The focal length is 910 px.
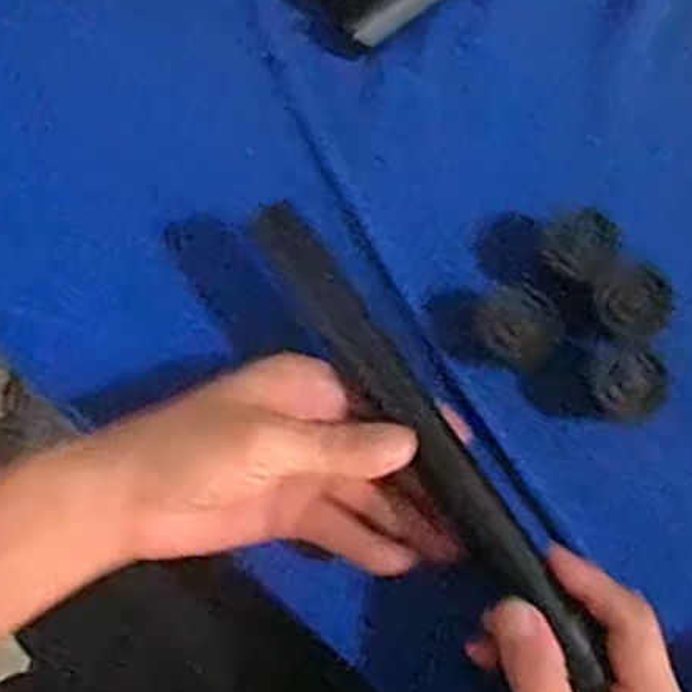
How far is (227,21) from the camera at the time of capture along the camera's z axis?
0.47 metres

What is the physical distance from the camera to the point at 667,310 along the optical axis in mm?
402

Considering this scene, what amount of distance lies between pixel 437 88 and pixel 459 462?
0.625 feet

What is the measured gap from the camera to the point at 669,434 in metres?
0.39

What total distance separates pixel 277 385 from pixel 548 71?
213 millimetres

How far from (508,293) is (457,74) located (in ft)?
0.40

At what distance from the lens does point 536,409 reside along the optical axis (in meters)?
0.40

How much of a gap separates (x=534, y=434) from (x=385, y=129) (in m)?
0.17

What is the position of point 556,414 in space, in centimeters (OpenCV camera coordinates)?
(9.6, 3.1, 40.3)

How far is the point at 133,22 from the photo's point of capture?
0.48 metres

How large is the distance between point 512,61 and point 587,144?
2.19 inches

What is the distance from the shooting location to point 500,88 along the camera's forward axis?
1.496ft

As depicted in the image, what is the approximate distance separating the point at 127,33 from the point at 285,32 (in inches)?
3.01

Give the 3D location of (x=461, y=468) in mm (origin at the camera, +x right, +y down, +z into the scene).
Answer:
(50, 52, 383)

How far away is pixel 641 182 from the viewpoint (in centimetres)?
43.7

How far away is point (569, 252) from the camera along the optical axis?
402 mm

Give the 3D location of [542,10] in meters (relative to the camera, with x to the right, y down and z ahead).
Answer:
(0.099, -0.166, 0.459)

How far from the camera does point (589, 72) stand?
1.487 ft
